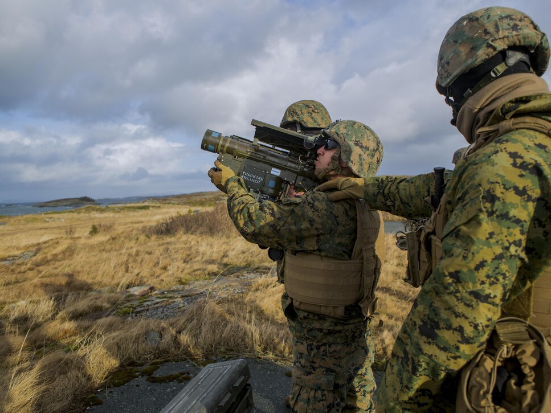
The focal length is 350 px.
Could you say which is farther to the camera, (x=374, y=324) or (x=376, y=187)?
(x=374, y=324)

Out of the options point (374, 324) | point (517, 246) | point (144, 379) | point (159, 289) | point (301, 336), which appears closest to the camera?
point (517, 246)

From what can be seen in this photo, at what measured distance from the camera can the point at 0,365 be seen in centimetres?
352

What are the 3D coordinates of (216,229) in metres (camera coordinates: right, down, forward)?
(-2.22, 0.85, 13.21)

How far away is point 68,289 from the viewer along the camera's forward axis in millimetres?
6899

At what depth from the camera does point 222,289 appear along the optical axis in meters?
6.59

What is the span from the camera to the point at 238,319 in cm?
464

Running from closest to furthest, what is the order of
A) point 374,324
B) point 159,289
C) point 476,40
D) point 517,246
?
point 517,246, point 476,40, point 374,324, point 159,289

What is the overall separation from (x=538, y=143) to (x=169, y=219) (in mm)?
15399

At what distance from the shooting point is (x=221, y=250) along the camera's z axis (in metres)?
10.3

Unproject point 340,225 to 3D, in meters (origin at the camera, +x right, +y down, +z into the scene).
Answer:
(0.44, 0.13, 2.38)

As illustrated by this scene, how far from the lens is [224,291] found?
6.49m

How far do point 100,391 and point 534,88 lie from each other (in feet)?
12.5

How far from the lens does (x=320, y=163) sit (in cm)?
283

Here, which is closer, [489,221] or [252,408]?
[489,221]

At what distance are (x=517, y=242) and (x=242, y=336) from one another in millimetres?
3560

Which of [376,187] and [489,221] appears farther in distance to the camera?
[376,187]

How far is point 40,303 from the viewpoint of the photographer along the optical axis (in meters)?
5.53

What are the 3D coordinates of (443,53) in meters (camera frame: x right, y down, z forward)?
(0.77, -0.70, 1.63)

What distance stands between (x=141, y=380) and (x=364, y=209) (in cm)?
269

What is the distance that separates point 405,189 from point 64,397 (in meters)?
3.19

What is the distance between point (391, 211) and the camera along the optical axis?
2.12m

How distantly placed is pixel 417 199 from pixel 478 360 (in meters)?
0.95
